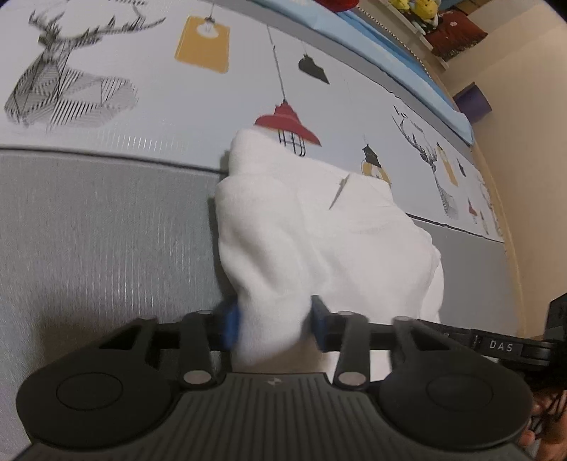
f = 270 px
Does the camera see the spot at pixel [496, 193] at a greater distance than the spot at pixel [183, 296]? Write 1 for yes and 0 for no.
1
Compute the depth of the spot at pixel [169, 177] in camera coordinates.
The spot at pixel [169, 177] is at a depth of 168 millimeters.
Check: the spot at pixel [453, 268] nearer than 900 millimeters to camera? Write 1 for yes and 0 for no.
1
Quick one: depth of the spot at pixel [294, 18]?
The camera sees the spot at pixel [294, 18] at a depth of 390 millimeters.
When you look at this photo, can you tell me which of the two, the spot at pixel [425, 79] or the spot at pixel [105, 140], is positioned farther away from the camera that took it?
From the camera's viewpoint, the farther of the spot at pixel [425, 79] and the spot at pixel [105, 140] is the spot at pixel [425, 79].
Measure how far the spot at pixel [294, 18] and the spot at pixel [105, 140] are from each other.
The estimated distance from the spot at pixel [105, 140] to the spot at pixel [294, 18] is 464 millimeters.
